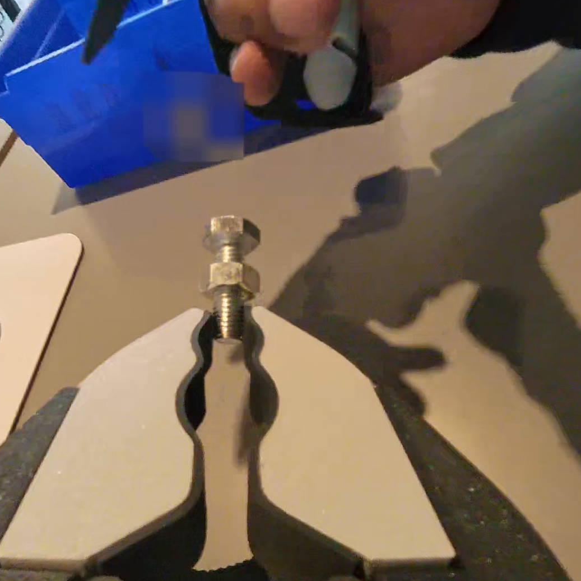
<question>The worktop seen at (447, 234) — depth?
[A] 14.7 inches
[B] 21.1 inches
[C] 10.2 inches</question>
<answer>C</answer>
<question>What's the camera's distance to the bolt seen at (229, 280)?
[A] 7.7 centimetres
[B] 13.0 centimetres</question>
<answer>B</answer>
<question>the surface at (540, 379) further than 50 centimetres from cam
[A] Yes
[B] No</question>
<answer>B</answer>
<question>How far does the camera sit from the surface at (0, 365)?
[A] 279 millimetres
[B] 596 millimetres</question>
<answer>A</answer>
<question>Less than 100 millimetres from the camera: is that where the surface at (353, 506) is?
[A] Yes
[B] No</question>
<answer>A</answer>
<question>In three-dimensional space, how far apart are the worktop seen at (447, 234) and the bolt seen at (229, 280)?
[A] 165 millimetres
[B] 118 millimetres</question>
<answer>A</answer>
